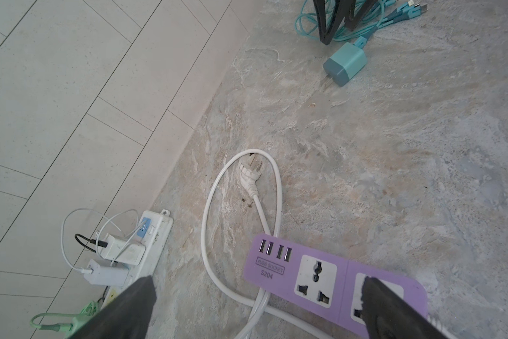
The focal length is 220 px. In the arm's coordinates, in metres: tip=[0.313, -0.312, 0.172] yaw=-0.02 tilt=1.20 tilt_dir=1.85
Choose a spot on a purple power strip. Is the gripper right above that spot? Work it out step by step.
Purple power strip: pixel (277, 256)
Spot straight below the gripper: (347, 309)
Offset right in the picture ≈ -0.060 m
Offset up in the picture ≈ 0.046 m
Picture right, in the arm's axes = (cos(yaw), sin(yaw)) = (cos(-0.02), sin(-0.02)) = (1.000, -0.020)
Picture up, in the arm's axes = (-sin(yaw), cos(yaw)) = (0.020, 1.000)
Move = offset right × picture right + offset up × picture up = -0.060 × (1.000, -0.020) + 0.046 × (0.020, 1.000) = (-0.059, 0.047) m
New position = tip + move = (0.313, -0.312) + (-0.059, 0.047) = (0.254, -0.265) m
Length of the move = √((-0.059)² + 0.047²) = 0.075 m
Lined up (within 0.02 m)? 0.075 ≥ 0.02, so no
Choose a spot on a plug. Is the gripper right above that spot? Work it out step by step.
Plug: pixel (251, 164)
Spot straight below the gripper: (347, 309)
Offset right in the picture ≈ -0.114 m
Offset up in the picture ≈ 0.193 m
Picture right, in the arm's axes = (cos(yaw), sin(yaw)) = (cos(-0.02), sin(-0.02)) = (1.000, -0.020)
Picture up, in the arm's axes = (-sin(yaw), cos(yaw)) = (0.020, 1.000)
Move = offset right × picture right + offset up × picture up = -0.114 × (1.000, -0.020) + 0.193 × (0.020, 1.000) = (-0.110, 0.195) m
New position = tip + move = (0.313, -0.312) + (-0.110, 0.195) = (0.203, -0.117) m
Length of the move = √((-0.110)² + 0.195²) = 0.224 m
Lined up (within 0.02 m)? 0.224 ≥ 0.02, so no
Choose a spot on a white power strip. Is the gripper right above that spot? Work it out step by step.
White power strip: pixel (157, 232)
Spot straight below the gripper: (347, 309)
Offset right in the picture ≈ -0.318 m
Offset up in the picture ≈ 0.129 m
Picture right, in the arm's axes = (cos(yaw), sin(yaw)) = (cos(-0.02), sin(-0.02)) = (1.000, -0.020)
Picture up, in the arm's axes = (-sin(yaw), cos(yaw)) = (0.020, 1.000)
Move = offset right × picture right + offset up × picture up = -0.318 × (1.000, -0.020) + 0.129 × (0.020, 1.000) = (-0.315, 0.135) m
New position = tip + move = (0.313, -0.312) + (-0.315, 0.135) = (-0.002, -0.177) m
Length of the move = √((-0.315)² + 0.135²) = 0.343 m
Lined up (within 0.02 m)? 0.343 ≥ 0.02, so no
